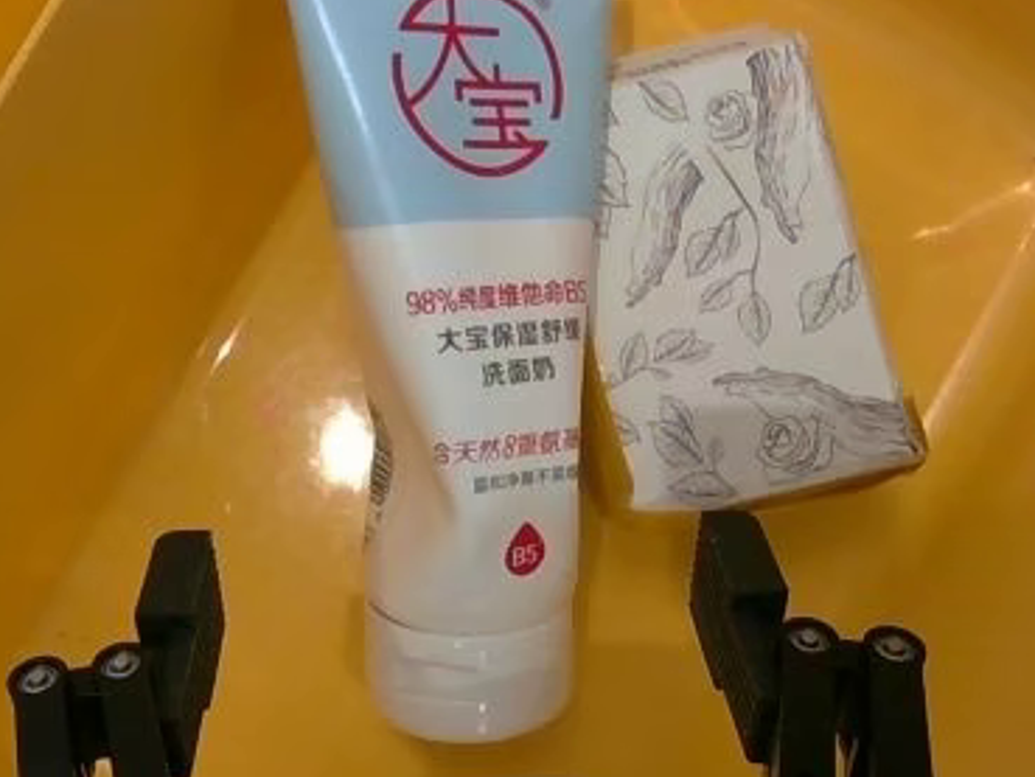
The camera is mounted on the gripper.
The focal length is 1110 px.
width of the cream leaf-printed pack seen at [747, 267]: 5.2 centimeters
length of the cream leaf-printed pack seen at [747, 267]: 9.1 centimeters
